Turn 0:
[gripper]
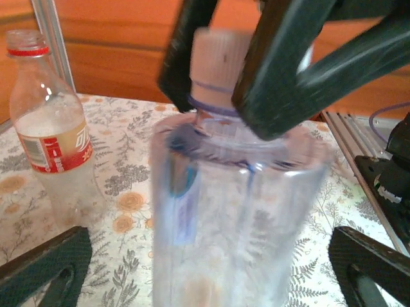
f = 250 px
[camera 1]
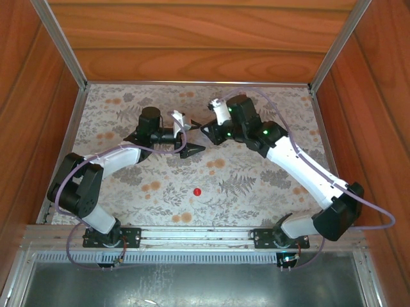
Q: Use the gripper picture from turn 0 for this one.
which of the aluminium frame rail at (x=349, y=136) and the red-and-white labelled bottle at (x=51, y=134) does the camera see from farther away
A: The aluminium frame rail
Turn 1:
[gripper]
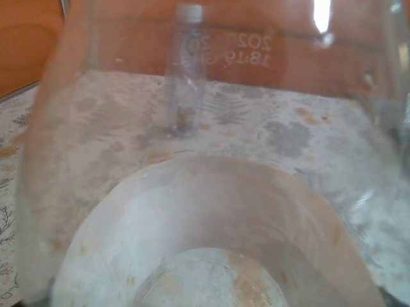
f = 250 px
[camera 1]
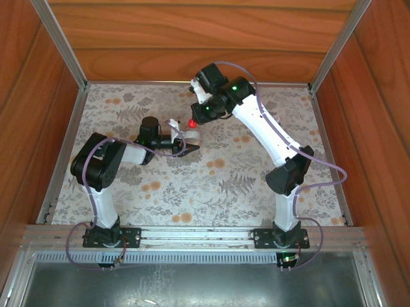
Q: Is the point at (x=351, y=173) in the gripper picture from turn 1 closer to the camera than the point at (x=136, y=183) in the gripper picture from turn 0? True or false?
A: True
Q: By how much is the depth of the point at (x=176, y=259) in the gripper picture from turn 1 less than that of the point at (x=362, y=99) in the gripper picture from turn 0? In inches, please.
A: 17.2 in
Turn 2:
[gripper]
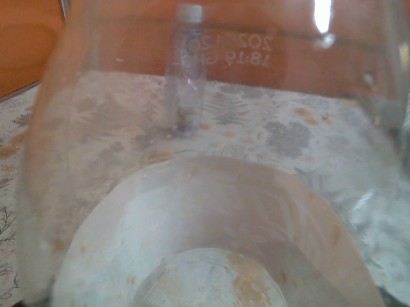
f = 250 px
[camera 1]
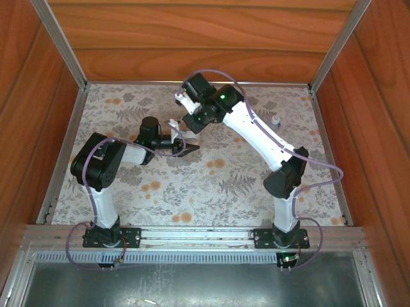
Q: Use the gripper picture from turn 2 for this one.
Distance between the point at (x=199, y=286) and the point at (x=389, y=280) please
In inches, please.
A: 6.7 in
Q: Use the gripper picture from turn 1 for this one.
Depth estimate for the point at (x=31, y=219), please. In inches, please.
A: 9.6 in
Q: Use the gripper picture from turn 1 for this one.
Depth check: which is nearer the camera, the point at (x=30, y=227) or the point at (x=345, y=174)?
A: The point at (x=30, y=227)
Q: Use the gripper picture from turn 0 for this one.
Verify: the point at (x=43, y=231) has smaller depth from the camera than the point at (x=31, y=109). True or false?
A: False
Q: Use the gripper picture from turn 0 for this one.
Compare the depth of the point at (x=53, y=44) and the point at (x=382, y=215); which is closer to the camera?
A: The point at (x=382, y=215)
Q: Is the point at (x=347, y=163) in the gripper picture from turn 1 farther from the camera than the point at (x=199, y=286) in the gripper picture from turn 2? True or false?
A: True
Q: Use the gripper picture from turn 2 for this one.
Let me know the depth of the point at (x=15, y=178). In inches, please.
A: 11.4 in
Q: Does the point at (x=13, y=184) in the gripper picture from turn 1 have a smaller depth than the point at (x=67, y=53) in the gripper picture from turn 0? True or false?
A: True
